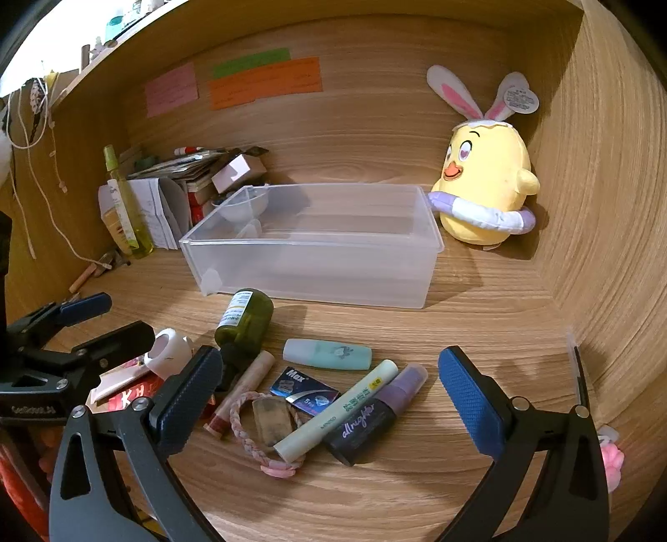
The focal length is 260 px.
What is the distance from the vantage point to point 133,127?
1.295ft

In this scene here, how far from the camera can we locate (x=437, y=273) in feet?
0.94

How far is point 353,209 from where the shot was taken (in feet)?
1.16

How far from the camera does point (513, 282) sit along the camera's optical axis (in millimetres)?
260

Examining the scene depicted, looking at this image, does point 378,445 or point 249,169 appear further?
point 249,169

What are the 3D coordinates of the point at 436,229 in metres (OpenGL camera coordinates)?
(0.099, 0.043, -0.220)

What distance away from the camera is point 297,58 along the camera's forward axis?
0.998 feet

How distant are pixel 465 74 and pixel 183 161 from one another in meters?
0.47

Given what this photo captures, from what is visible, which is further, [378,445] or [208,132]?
[208,132]

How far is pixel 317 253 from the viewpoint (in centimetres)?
22.2

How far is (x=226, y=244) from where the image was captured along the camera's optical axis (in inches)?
9.13

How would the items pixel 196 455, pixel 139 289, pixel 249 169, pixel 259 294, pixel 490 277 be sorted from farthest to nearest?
pixel 249 169 → pixel 139 289 → pixel 490 277 → pixel 259 294 → pixel 196 455

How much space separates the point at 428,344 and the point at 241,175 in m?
0.36

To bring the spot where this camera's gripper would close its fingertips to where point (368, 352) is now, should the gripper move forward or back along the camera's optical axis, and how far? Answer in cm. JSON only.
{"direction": "forward", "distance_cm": 6.8}

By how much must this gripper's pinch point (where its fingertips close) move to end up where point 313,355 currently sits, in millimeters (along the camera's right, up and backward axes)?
(-14, -26, -70)

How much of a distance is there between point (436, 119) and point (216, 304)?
0.42 meters

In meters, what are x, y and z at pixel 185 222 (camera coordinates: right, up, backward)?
(-0.246, 0.093, -0.385)

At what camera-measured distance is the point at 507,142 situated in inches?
8.73

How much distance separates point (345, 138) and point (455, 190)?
20.8cm

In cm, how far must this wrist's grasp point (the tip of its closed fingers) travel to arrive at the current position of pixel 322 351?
7.5

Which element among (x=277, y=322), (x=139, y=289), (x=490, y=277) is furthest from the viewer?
(x=139, y=289)

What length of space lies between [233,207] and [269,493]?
0.33 metres

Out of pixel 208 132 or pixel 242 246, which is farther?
pixel 208 132

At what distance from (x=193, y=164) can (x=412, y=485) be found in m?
0.46

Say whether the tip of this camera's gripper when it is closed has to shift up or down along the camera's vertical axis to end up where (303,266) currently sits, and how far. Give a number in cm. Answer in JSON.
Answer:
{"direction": "up", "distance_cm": 4.6}

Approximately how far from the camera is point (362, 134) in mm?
376

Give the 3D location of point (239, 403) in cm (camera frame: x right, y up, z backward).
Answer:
(-6.6, -9.2, -16.4)
